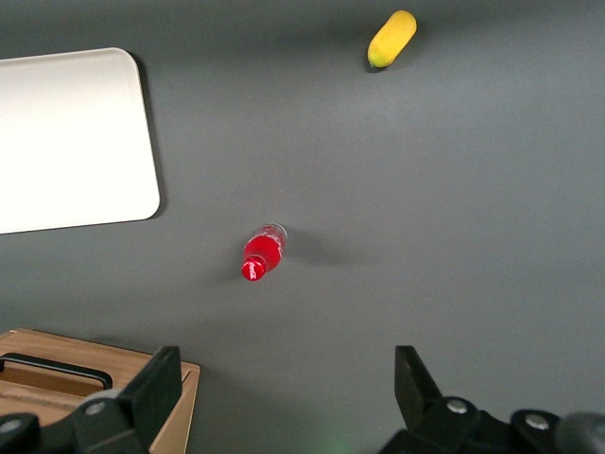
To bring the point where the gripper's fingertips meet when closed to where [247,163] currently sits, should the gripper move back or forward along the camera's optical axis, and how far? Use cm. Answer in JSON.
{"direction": "forward", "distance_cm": 42.8}

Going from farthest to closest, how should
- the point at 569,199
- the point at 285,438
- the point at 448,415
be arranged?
the point at 285,438 > the point at 569,199 > the point at 448,415

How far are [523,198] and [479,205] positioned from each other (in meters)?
0.073

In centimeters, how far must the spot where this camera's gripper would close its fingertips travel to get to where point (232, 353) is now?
53.0

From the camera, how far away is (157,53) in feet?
1.813

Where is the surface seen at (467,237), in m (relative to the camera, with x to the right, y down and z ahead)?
(0.270, 0.017, 0.609)

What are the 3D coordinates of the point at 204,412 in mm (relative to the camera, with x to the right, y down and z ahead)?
(-187, 339, 662)

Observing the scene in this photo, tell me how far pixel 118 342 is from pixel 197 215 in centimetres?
27.3

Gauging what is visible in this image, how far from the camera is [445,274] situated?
24.40 inches

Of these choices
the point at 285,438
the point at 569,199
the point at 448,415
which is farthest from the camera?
the point at 285,438

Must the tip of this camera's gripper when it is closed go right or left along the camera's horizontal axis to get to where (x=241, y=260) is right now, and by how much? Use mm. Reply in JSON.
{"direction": "left", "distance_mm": 100}

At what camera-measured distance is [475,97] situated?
0.569 meters

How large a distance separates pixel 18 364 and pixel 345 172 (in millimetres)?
568

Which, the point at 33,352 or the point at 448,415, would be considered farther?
the point at 33,352

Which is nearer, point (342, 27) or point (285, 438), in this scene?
point (342, 27)

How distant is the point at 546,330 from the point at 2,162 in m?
0.960

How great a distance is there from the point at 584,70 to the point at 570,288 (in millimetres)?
357

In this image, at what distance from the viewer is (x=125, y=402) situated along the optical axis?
106mm

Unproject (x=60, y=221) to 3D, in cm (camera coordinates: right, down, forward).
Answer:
(-40.7, -1.0, 59.6)

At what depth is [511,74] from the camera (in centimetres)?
56.3

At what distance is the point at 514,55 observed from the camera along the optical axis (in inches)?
21.99

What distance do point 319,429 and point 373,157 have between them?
50.2 cm

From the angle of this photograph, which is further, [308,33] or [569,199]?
[569,199]

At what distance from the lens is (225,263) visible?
612 mm

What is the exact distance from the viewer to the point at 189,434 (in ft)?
2.197

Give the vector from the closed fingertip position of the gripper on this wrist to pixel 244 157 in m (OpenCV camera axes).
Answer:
(-0.090, -0.165, 0.427)

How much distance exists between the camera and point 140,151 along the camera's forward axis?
1.889 feet
